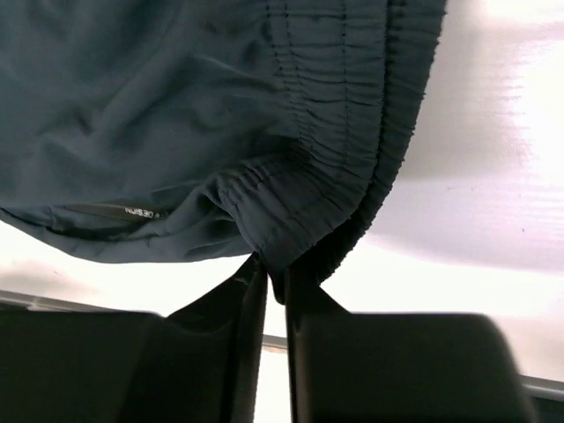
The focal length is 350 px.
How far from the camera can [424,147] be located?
13.9cm

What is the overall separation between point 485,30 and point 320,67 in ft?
0.176

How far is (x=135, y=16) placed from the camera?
0.131 meters

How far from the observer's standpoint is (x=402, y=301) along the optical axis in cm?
20.2

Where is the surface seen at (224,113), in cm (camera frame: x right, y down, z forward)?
(-2.9, -4.2, 15.1)

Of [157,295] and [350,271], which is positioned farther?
[157,295]

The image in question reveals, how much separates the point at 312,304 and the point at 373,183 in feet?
0.227

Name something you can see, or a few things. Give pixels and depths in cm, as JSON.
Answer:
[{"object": "waistband", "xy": [352, 132], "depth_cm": 13.2}]

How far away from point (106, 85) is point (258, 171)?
0.081 metres

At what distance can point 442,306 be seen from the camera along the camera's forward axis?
0.194 m

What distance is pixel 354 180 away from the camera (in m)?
0.138

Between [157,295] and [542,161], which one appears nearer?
[542,161]

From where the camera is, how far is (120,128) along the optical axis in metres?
0.166

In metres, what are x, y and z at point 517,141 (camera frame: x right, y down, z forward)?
(0.085, -0.025, 0.127)

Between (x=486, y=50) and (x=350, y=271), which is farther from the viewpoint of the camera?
(x=350, y=271)

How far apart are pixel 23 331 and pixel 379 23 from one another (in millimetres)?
117

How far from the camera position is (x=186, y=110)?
15.5 centimetres

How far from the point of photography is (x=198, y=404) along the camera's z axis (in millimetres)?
60
